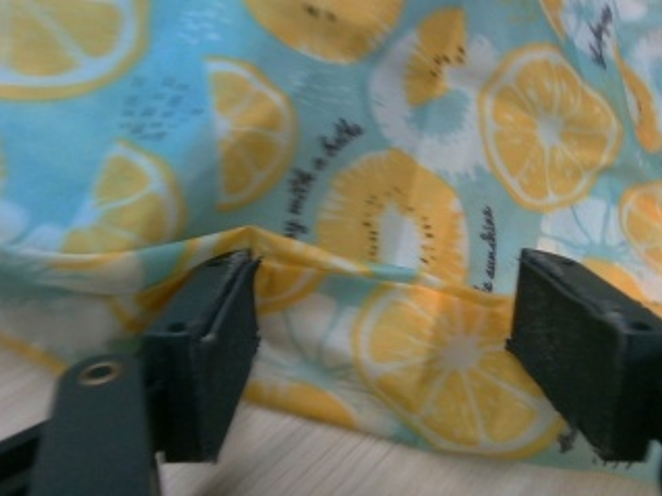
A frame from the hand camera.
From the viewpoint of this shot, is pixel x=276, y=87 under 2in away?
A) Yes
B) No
B)
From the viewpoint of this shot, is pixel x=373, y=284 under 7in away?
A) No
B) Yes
B)
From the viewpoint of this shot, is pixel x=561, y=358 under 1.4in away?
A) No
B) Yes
A)
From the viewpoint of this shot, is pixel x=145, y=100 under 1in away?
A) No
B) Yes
A)
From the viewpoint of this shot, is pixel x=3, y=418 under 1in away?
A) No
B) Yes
A)
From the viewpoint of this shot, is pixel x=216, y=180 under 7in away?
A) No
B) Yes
B)
